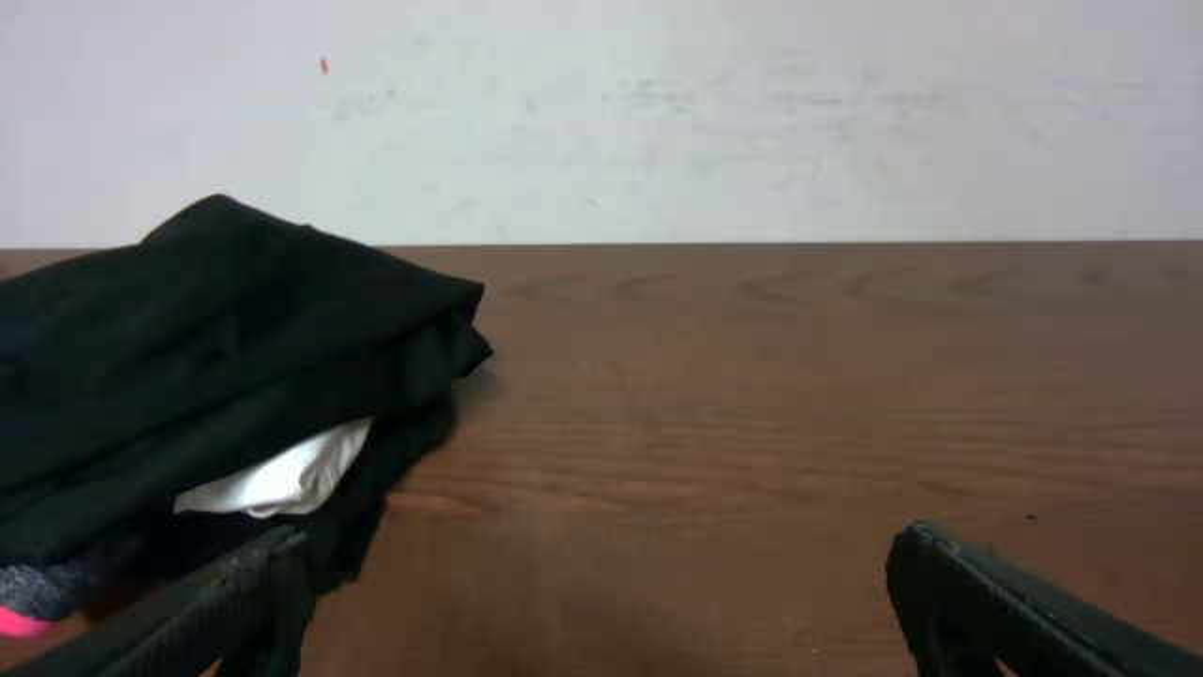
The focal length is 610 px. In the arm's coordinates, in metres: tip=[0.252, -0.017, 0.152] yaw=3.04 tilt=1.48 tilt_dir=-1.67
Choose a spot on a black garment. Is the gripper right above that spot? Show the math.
Black garment: pixel (235, 335)
Where the gripper would land: below the image
Offset right in the image ≈ -0.168 m
Offset up in the image ≈ 0.175 m
Image right, in the arm's axes = (cos(yaw), sin(yaw)) = (cos(3.04), sin(3.04)) = (-0.995, 0.101)
Image up, in the arm's axes = (-sin(yaw), cos(yaw)) = (-0.101, -0.995)
Move = offset right × image right + offset up × image up = -0.168 × (-0.995, 0.101) + 0.175 × (-0.101, -0.995) = (0.149, -0.191) m
Target = tip + move = (0.252, -0.017) + (0.149, -0.191) = (0.401, -0.208) m
Length of the move = √(0.149² + (-0.191)²) = 0.242 m
Lined up (within 0.02 m)? 0.242 ≥ 0.02, so no
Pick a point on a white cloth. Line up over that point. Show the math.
White cloth: pixel (286, 486)
Where the gripper would land: below the image
Offset right in the image ≈ -0.124 m
Offset up in the image ≈ 0.112 m
Image right, in the arm's axes = (cos(yaw), sin(yaw)) = (cos(3.04), sin(3.04)) = (-0.995, 0.101)
Image up, in the arm's axes = (-sin(yaw), cos(yaw)) = (-0.101, -0.995)
Move = offset right × image right + offset up × image up = -0.124 × (-0.995, 0.101) + 0.112 × (-0.101, -0.995) = (0.112, -0.124) m
Target = tip + move = (0.252, -0.017) + (0.112, -0.124) = (0.364, -0.141) m
Length of the move = √(0.112² + (-0.124)²) = 0.167 m
Lined up to begin with (within 0.02 m)? 0.167 ≥ 0.02, so no
